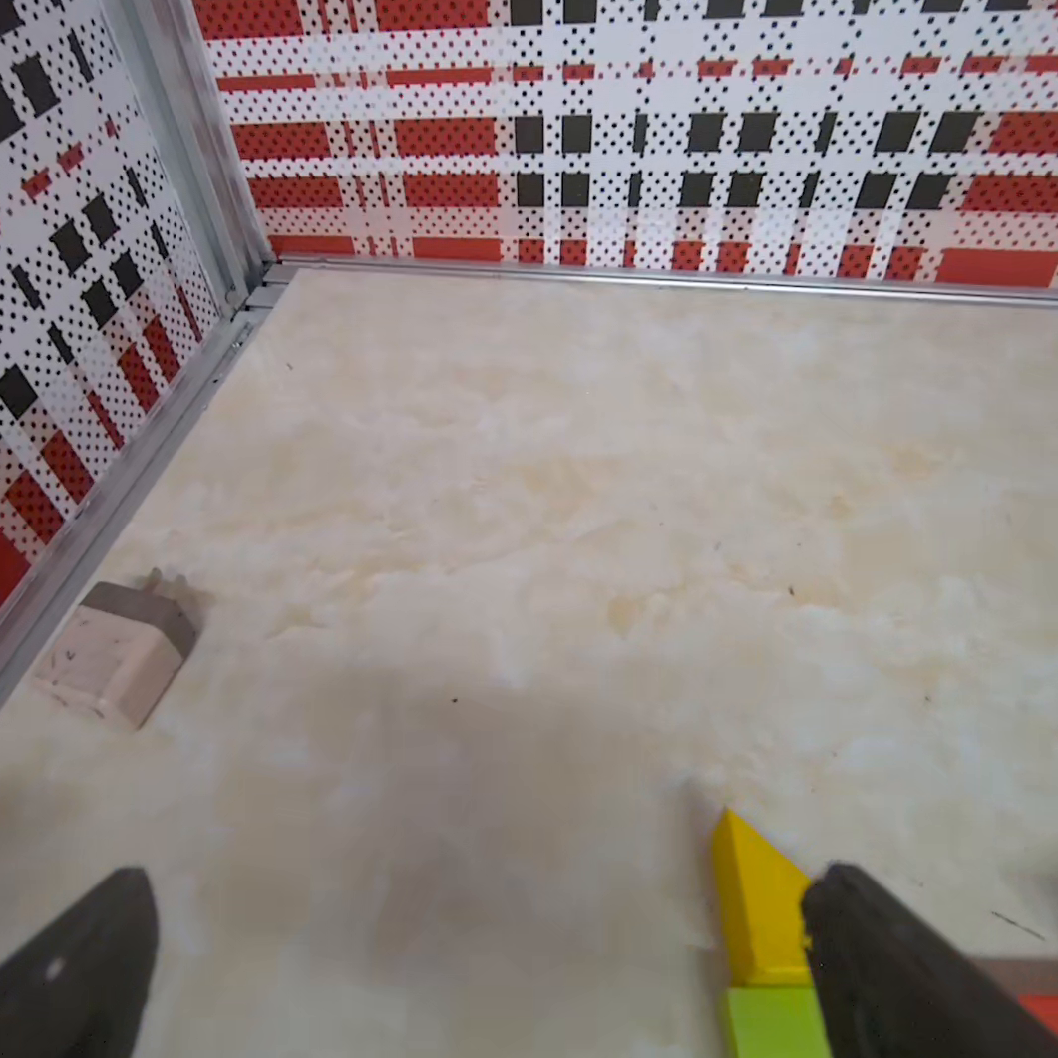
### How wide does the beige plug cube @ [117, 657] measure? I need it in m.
0.046m.

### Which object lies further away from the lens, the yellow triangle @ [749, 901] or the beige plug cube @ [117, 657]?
The beige plug cube.

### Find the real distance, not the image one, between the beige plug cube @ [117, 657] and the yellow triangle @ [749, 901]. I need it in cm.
22.8cm.

